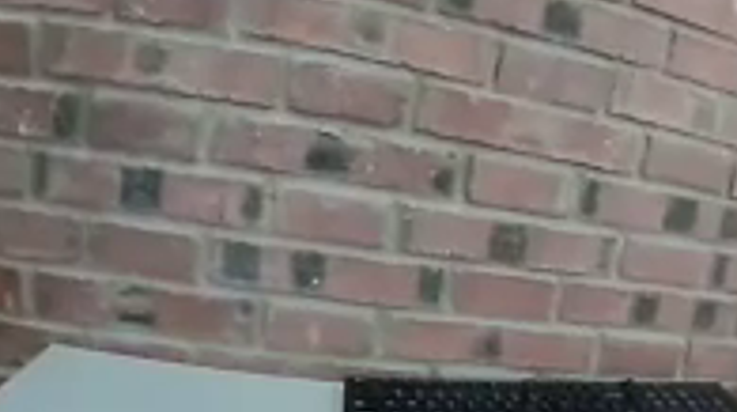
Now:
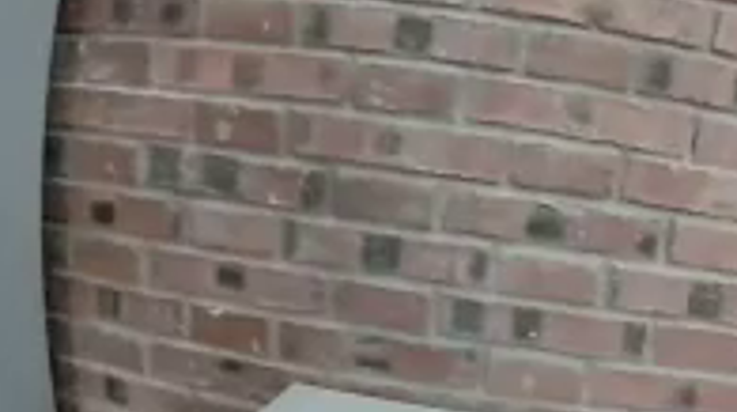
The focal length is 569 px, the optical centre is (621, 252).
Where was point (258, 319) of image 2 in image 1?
[10, 270]
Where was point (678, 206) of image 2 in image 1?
[477, 138]
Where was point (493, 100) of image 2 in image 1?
[271, 12]
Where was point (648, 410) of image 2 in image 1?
[447, 362]
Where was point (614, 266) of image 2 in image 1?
[405, 204]
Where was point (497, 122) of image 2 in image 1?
[274, 38]
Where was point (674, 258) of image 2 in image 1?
[473, 197]
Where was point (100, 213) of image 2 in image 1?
out of view
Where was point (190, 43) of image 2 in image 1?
out of view
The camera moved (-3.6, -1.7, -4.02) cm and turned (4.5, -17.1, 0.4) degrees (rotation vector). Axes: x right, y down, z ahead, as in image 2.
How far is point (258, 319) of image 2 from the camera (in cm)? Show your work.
Match in image 1: (10, 270)
Lens distortion: too large to triangulate
Depth ≈ 59.3 cm
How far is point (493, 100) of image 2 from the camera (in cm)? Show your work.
Match in image 1: (271, 12)
Lens distortion: too large to triangulate
Depth ≈ 57.7 cm
